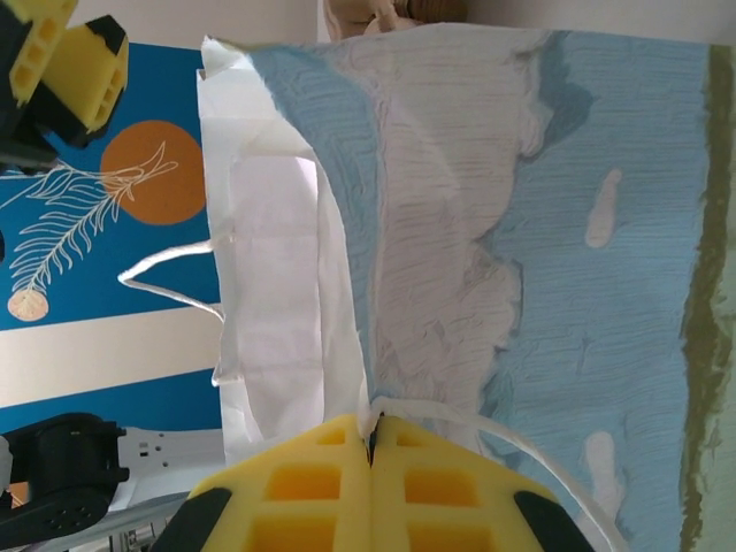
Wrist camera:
Operator: I'm trying to tell which is farther from the camera, the surface at (47,465) or the surface at (86,70). Return JSON.
Robot: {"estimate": "surface at (47,465)"}
Operator: Depth estimate for the surface at (51,198), please. Measure in centimetres. Return JSON.
Robot: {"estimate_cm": 64.9}
Operator: How far is the surface at (86,70) away from the surface at (83,70) (centimetres)? Return JSON.
Robot: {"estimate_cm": 0.2}
Operator: Is the surface at (171,361) nearer to the camera than the surface at (83,70), or the other way round? Return JSON.
Robot: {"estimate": "surface at (83,70)"}
Operator: Need depth of the surface at (82,142) from the camera. Measure in centimetres. Return JSON.
Robot: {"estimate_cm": 27.8}
